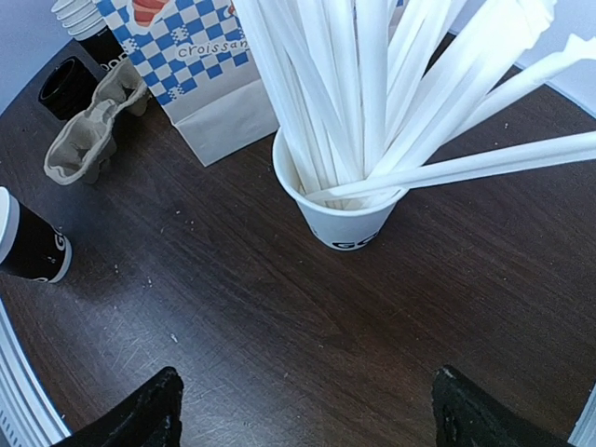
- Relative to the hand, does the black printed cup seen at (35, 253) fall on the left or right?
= left
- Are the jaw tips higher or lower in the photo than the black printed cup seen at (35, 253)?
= lower
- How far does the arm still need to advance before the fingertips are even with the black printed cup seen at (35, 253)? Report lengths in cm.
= 14.7
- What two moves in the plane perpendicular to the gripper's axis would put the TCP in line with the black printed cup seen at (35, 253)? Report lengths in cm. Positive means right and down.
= [-27.8, 4.1]
